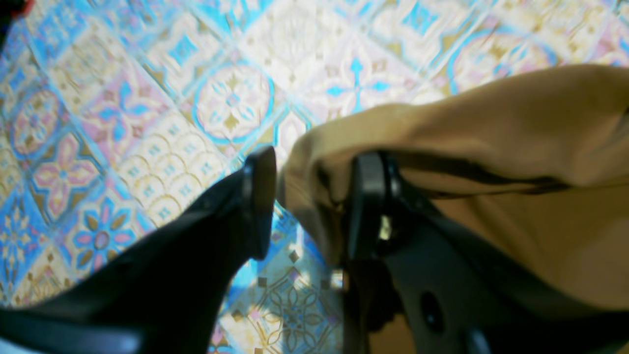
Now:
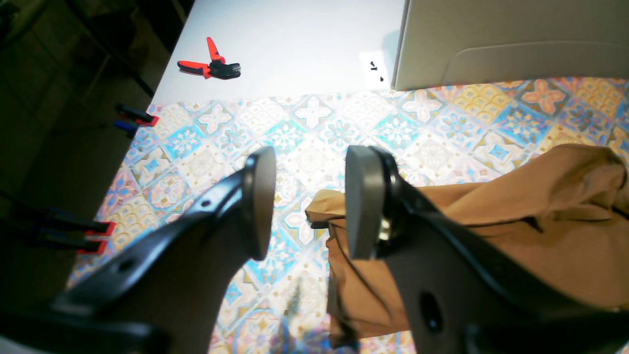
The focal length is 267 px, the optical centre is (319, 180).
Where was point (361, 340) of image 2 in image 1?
out of view
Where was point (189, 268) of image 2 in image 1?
on the gripper
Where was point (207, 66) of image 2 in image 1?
out of view
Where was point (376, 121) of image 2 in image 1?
out of view
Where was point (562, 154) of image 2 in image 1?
out of view
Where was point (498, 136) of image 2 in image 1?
out of view
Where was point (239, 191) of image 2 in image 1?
on the gripper
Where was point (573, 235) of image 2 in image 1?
out of view
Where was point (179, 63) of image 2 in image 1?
out of view
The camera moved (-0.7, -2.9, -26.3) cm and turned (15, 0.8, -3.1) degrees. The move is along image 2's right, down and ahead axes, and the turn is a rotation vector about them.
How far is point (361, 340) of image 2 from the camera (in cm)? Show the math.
In image 1: out of view, so can't triangulate
Depth by eye ≈ 40.0 cm
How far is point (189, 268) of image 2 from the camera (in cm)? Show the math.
In image 1: it moves with the camera, so can't triangulate
Depth by eye ≈ 7.0 cm
